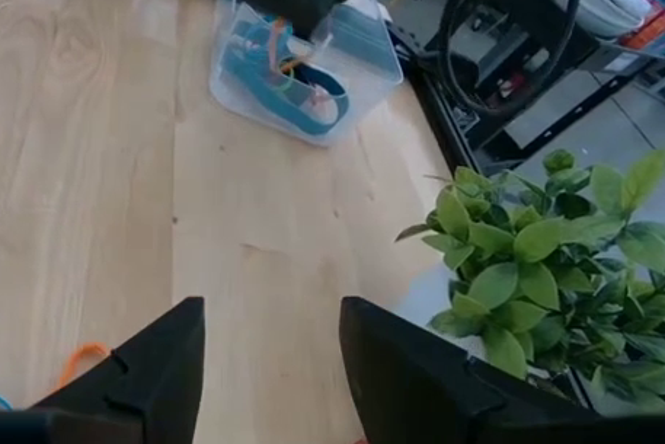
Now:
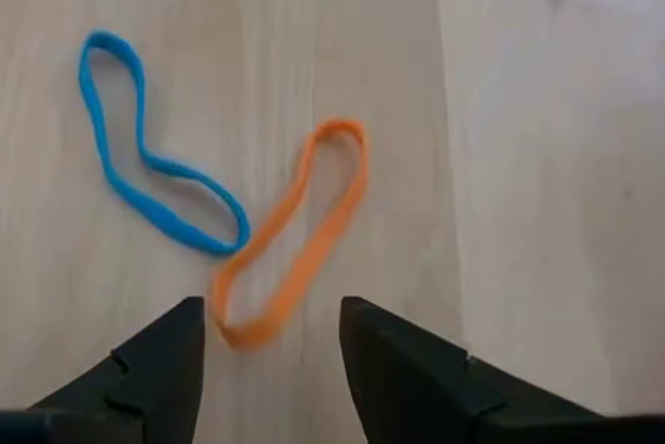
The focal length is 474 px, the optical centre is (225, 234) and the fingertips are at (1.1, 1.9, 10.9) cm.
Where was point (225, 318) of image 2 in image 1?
out of view
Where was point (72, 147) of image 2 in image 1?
out of view
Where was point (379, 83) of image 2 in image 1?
[126, 311]
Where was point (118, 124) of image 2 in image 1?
out of view
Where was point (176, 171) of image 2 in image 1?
out of view
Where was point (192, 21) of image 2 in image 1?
out of view
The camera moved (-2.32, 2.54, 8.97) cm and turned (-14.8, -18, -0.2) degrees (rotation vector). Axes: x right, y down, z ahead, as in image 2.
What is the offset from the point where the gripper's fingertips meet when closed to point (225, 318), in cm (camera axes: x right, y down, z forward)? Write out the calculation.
In image 1: out of view, so can't triangulate
Depth ~ 11.9 cm
Right of the camera = (x - centre x) * depth / focal length = (225 - 225) * 11.9 / 474 = 0.0 cm
Down from the camera = (y - centre y) * depth / focal length = (318 - 234) * 11.9 / 474 = 2.1 cm
Offset = (right, down, depth) - fingertips = (0.0, 2.1, 11.9) - (1.1, 1.9, 10.9) = (-1.1, 0.2, 1.0) cm
Is that point where the fingertips would close? maybe
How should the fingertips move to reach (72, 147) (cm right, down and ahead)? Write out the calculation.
In image 1: out of view, so can't triangulate
Depth ~ 12.8 cm
Right of the camera = (x - centre x) * depth / focal length = (72 - 225) * 12.8 / 474 = -4.1 cm
Down from the camera = (y - centre y) * depth / focal length = (147 - 234) * 12.8 / 474 = -2.3 cm
Offset = (right, down, depth) - fingertips = (-4.1, -2.3, 12.8) - (1.1, 1.9, 10.9) = (-5.2, -4.2, 1.9) cm
Is that point where the fingertips would close? no
